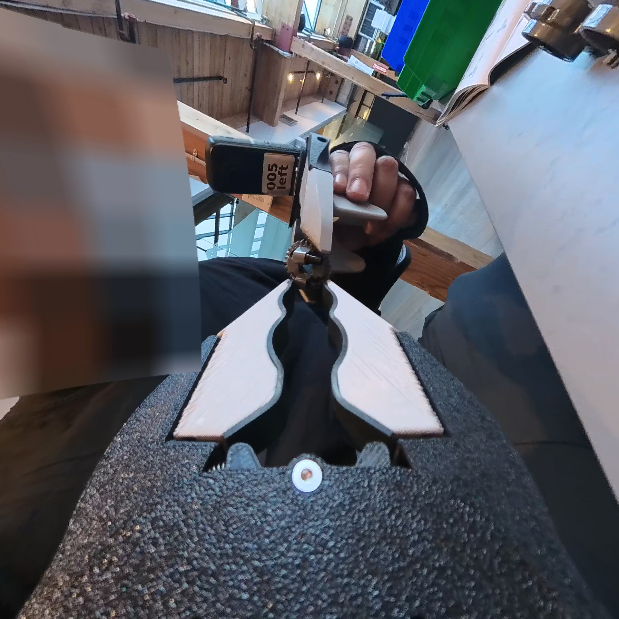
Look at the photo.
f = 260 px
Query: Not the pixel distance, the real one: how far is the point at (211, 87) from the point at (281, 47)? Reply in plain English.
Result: It's about 146.3 cm.
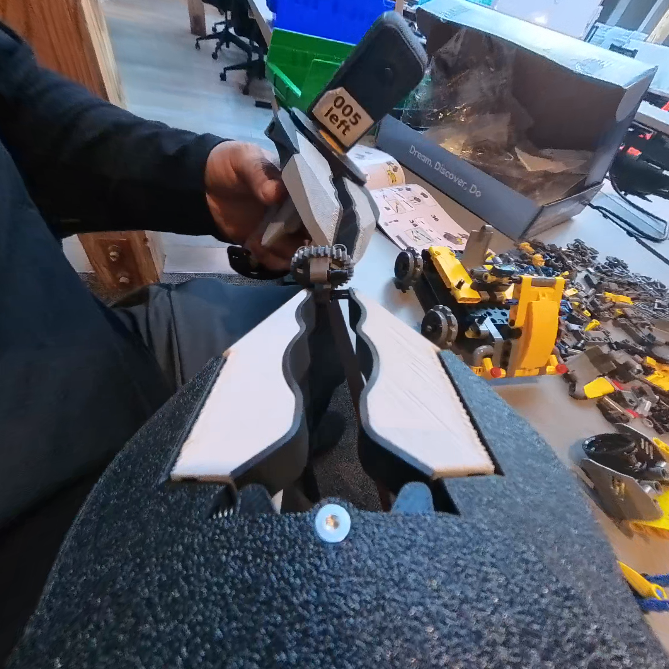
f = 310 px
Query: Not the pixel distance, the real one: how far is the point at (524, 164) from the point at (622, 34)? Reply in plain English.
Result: It's about 620.1 cm.
